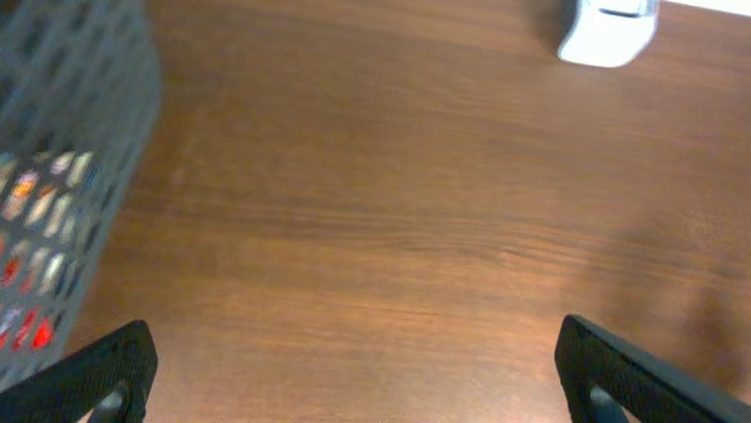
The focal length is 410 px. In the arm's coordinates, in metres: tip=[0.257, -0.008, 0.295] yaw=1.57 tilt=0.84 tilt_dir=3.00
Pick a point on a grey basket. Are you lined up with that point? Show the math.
Grey basket: pixel (27, 23)
Going straight down, the gripper lands at: (307, 353)
Offset right in the image ≈ -0.152 m
Offset up in the image ≈ 0.146 m
Image right, in the arm's axes = (cos(yaw), sin(yaw)) = (cos(1.57), sin(1.57)) = (0.001, 1.000)
Image up, in the arm's axes = (-sin(yaw), cos(yaw)) = (-1.000, 0.001)
Move = offset right × image right + offset up × image up = -0.152 × (0.001, 1.000) + 0.146 × (-1.000, 0.001) = (-0.146, -0.152) m
New position = tip + move = (0.257, -0.008) + (-0.146, -0.152) = (0.111, -0.160) m
Distance to move = √((-0.146)² + (-0.152)²) = 0.211 m
Lined up (within 0.02 m)? 0.211 ≥ 0.02, so no
